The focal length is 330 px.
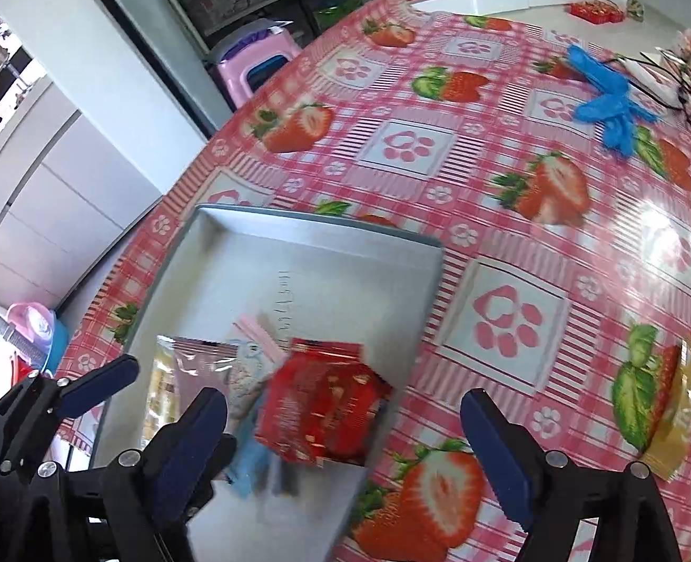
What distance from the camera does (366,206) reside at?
0.246 metres

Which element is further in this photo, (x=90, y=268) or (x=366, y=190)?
(x=90, y=268)

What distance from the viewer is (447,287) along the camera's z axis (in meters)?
0.201

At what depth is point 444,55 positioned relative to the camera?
13.16 inches

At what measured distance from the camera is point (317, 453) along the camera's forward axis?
143mm

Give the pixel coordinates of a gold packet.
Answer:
(676,410)

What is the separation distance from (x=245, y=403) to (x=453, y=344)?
5.11 inches

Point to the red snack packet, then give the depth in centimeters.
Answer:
(322,405), 14.3 centimeters

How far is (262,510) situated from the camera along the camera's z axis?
0.535 ft

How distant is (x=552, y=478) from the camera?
0.183 feet

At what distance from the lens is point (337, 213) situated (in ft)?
0.824

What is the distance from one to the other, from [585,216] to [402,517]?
23.9cm

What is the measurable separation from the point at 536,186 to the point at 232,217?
9.54 inches

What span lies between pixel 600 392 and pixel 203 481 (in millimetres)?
212

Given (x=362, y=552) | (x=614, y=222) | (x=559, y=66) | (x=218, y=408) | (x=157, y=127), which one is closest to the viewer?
(x=218, y=408)

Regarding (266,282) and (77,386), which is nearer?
(77,386)

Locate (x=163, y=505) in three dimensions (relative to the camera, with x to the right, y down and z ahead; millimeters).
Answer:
(-43, 52, 54)

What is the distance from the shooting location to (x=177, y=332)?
24.1 centimetres

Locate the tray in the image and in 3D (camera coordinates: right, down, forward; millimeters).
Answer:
(318, 279), at (-18, -1, 224)

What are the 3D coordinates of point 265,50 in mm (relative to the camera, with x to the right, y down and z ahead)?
(-264, -776, 867)
